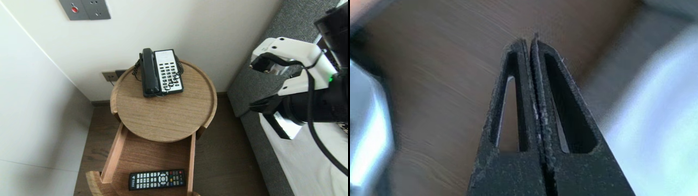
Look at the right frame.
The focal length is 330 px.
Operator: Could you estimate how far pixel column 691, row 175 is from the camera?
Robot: From the lens, pixel column 691, row 175 is about 47.1cm away.
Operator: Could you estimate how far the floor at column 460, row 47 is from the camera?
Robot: From the lens, the floor at column 460, row 47 is about 92.3cm away.
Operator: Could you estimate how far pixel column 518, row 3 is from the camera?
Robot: From the lens, pixel column 518, row 3 is about 90.9cm away.
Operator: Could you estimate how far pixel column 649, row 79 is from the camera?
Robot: From the lens, pixel column 649, row 79 is about 63.1cm away.
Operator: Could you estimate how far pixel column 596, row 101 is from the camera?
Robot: From the lens, pixel column 596, row 101 is about 76.7cm away.
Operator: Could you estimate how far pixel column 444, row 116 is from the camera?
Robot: From the lens, pixel column 444, row 116 is about 98.4cm away.
